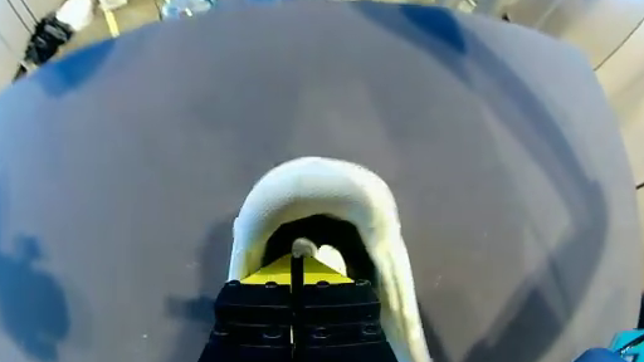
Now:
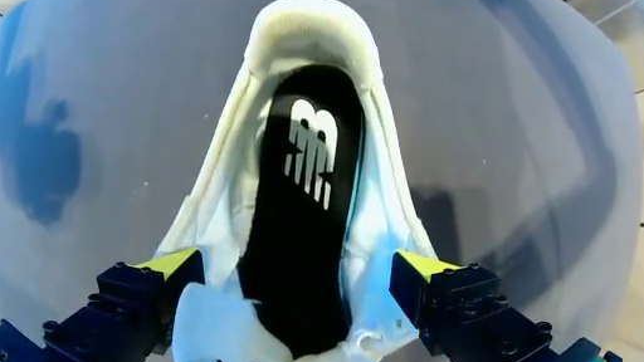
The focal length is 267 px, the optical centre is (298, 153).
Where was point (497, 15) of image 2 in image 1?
[461, 70]
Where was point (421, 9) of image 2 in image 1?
[395, 91]
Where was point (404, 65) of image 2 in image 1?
[392, 162]
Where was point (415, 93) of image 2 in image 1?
[409, 189]
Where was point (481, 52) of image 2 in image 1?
[461, 119]
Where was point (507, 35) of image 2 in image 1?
[481, 89]
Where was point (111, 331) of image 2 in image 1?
on the gripper
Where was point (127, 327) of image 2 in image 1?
on the gripper
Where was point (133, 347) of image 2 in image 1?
on the gripper
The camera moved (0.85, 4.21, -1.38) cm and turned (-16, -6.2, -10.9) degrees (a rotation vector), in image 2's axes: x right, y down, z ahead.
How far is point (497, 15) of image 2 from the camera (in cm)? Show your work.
Same point in image 1: (461, 70)
Lens distortion: too large to triangulate
Estimated depth ~ 20.8 cm
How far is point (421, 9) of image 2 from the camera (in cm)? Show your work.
Same point in image 1: (395, 91)
Lens distortion: too large to triangulate
Estimated depth ~ 20.7 cm
